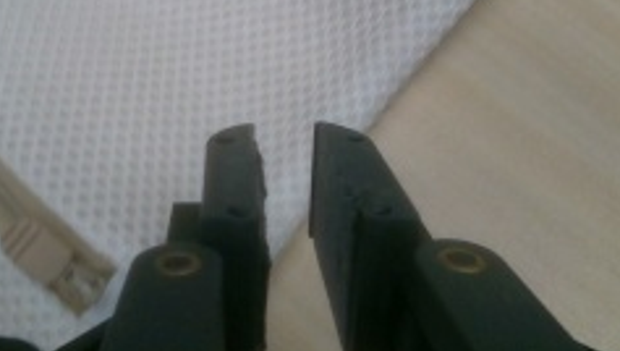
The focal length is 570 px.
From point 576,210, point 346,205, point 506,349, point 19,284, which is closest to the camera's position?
point 506,349

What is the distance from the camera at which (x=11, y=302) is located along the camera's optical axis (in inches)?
4.81

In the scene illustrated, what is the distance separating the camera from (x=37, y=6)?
0.520 feet

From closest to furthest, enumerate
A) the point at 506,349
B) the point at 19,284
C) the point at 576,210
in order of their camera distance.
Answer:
the point at 506,349 < the point at 19,284 < the point at 576,210

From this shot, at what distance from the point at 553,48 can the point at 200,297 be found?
0.435ft

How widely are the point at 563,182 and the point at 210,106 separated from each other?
0.093m

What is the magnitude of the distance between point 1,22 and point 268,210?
0.325 ft

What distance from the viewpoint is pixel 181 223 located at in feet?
0.284

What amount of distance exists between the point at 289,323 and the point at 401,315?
0.071 m

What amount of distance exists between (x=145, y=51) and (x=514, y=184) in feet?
0.346

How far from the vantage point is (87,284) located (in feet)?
0.408

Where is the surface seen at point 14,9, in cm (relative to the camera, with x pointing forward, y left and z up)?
(15.8, 8.9, 5.0)

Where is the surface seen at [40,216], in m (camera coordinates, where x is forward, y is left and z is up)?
(0.130, 0.065, -0.010)

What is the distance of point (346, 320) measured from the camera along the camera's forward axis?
81 millimetres

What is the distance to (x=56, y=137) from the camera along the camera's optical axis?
0.145 meters

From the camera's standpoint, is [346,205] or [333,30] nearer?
[346,205]

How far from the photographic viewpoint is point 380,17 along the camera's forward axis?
0.159 meters

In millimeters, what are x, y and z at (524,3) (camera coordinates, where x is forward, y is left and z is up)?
(163, -58, 48)

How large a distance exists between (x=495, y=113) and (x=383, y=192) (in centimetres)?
8.7

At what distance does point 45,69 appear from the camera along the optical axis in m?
0.153

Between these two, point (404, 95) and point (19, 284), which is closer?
point (19, 284)

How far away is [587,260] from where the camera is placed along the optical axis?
151mm

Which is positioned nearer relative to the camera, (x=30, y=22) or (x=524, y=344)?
(x=524, y=344)
